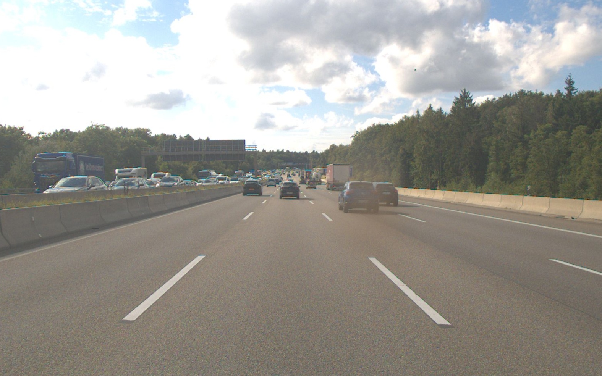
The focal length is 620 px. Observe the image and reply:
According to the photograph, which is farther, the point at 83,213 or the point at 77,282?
the point at 83,213

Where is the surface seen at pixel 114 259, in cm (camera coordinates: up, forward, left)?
(-133, 1211, 366)

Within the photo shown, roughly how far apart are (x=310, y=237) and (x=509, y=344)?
36.8 ft

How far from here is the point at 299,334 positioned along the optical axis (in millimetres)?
6237

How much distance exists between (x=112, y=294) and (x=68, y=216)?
987cm

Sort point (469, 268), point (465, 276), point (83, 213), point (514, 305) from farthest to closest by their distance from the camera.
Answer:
1. point (83, 213)
2. point (469, 268)
3. point (465, 276)
4. point (514, 305)

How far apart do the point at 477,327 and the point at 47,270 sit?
7296 mm

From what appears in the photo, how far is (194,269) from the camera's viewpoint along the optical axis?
10.8m

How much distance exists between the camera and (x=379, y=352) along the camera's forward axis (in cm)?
558

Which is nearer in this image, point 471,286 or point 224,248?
point 471,286

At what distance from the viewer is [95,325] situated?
21.7 ft

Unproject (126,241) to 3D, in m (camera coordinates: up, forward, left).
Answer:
(-1.29, 15.58, 4.41)

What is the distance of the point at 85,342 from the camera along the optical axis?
5.88 m

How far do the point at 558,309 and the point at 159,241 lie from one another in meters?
10.4

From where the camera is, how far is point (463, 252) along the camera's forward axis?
13818mm

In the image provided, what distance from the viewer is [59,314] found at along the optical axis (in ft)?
23.3

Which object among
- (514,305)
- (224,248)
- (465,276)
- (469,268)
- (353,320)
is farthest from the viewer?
(224,248)

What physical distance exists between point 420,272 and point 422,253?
3.09 meters

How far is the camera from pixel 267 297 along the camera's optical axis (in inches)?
326

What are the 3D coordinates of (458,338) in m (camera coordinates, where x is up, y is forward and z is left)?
(-1.42, 6.15, -1.57)

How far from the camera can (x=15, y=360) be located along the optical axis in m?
5.27

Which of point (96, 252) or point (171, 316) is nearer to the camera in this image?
point (171, 316)

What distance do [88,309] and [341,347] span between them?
3.27 metres
